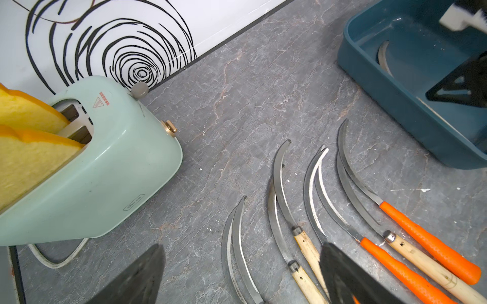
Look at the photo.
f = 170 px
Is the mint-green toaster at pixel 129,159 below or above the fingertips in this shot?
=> The mint-green toaster at pixel 129,159 appears above the fingertips in the shot.
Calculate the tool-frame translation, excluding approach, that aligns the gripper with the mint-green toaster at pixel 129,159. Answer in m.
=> It's 0.152 m left and 0.024 m down in the gripper's frame.
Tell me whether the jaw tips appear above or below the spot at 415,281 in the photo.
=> The jaw tips appear above the spot at 415,281 in the photo.
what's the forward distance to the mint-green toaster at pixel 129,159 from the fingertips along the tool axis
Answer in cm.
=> It's 14.0 cm.
